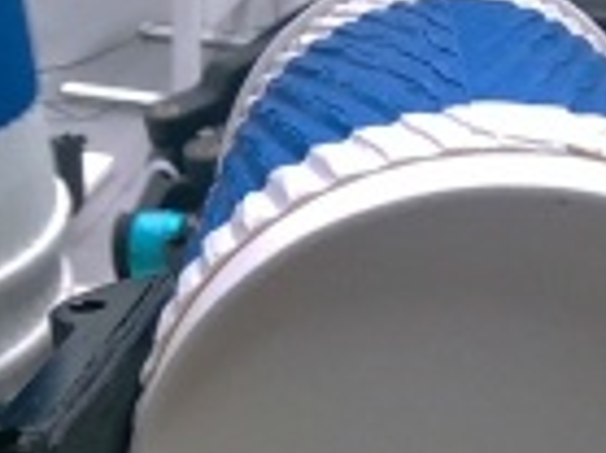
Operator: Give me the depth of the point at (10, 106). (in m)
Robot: 0.147 m
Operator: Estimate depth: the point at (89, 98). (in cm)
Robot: 285.1 cm
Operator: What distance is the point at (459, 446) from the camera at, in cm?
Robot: 7.5 cm
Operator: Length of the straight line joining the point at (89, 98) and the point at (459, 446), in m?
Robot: 2.870 m
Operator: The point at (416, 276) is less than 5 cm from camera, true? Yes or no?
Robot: no
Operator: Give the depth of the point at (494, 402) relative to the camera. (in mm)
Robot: 74 mm
